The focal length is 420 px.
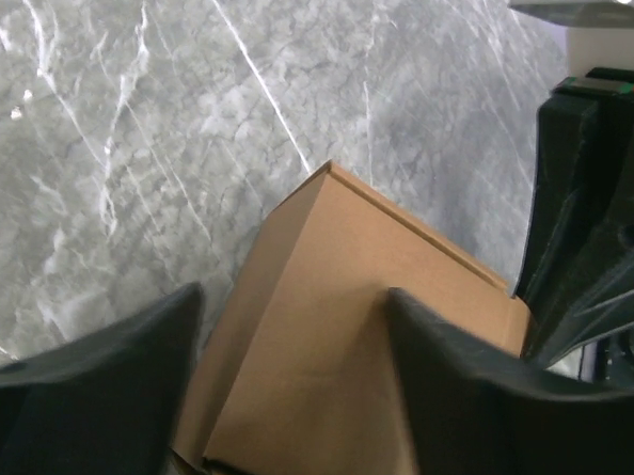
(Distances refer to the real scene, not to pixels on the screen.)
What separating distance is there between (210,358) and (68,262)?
0.067 metres

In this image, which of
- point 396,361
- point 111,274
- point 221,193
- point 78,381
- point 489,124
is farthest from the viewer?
point 489,124

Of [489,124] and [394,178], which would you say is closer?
[394,178]

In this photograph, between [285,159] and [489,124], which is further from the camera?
[489,124]

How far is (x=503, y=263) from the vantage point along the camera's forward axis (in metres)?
0.310

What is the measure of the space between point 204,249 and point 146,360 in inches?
3.70

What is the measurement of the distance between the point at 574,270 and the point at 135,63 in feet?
0.733

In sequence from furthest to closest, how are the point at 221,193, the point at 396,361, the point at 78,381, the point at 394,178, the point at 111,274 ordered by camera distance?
the point at 394,178
the point at 221,193
the point at 111,274
the point at 396,361
the point at 78,381

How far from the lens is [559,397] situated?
2.03 inches

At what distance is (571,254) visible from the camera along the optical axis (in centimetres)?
19.2

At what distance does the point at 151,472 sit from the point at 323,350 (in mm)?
58

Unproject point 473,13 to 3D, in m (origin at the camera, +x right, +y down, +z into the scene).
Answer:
(0.157, -0.225, 0.422)

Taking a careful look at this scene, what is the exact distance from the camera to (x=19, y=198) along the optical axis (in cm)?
15.8

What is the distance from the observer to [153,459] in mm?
106

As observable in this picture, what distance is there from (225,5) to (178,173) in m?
0.120

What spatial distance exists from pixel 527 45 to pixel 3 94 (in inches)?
19.57

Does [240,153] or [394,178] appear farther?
[394,178]

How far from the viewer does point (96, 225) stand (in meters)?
0.170

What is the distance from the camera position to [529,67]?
45.3 centimetres

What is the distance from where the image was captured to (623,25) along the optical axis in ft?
0.520

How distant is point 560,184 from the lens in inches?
7.05

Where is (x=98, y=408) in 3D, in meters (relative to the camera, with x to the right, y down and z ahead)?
(-0.042, 0.033, 0.079)

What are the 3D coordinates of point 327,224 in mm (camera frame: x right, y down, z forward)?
(3, -4, 145)
